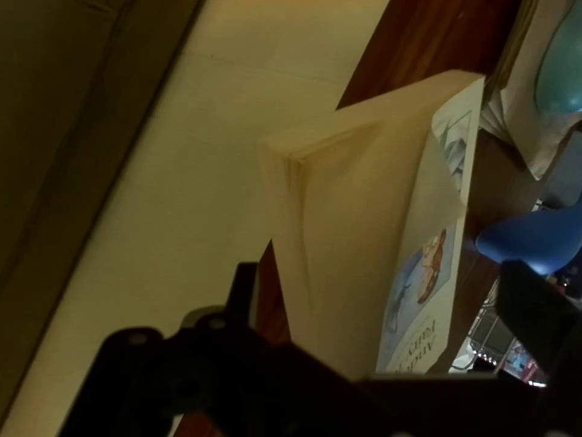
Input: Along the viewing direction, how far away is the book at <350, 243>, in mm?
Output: 203
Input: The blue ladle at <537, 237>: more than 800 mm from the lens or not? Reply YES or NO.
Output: NO
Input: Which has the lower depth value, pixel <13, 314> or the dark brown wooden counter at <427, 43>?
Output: dark brown wooden counter at <427, 43>
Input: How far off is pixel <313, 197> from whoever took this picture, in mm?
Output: 176
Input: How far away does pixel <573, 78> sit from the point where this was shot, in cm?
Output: 29.6
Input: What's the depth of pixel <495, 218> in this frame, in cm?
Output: 36.6
